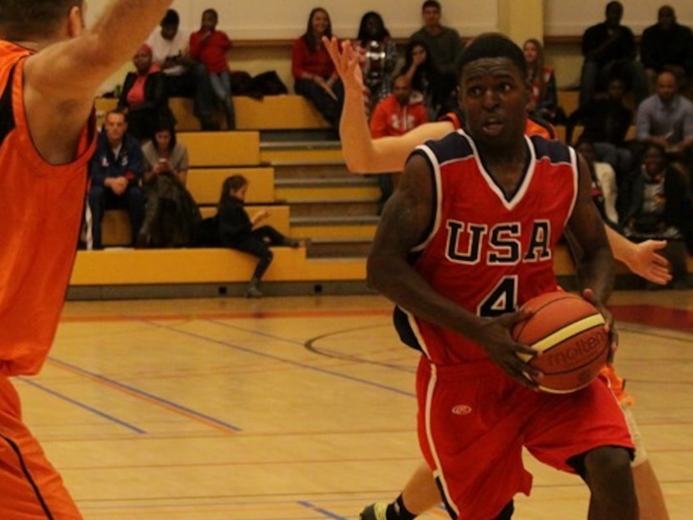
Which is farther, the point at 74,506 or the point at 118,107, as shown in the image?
the point at 118,107

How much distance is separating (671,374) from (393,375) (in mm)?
1819

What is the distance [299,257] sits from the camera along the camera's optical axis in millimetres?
20743

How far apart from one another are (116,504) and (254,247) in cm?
1233

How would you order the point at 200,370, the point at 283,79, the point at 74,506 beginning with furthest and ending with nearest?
the point at 283,79, the point at 200,370, the point at 74,506

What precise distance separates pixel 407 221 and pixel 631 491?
91 cm

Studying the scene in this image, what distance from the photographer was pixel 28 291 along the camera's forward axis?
3.82 metres

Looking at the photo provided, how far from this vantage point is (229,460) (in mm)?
9156

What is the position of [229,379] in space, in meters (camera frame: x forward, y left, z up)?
(12.61, 0.75, -0.77)

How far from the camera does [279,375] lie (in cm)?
1275

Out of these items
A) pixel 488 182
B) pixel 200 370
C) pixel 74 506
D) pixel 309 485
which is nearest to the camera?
pixel 74 506

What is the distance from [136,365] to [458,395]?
28.4 ft

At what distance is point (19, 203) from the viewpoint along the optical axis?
148 inches

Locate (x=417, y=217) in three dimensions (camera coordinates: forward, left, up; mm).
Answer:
(5096, -184, 110)

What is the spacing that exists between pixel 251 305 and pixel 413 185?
14.1 metres

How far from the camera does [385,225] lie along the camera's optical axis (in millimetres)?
5085

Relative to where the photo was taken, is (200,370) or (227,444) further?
(200,370)

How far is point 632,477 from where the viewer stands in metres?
4.90

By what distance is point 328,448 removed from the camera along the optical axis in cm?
949

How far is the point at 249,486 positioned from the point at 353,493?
49 cm

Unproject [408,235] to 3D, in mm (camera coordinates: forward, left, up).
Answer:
(5099, -162, 64)

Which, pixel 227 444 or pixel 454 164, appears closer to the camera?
pixel 454 164

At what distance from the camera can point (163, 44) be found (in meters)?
22.4
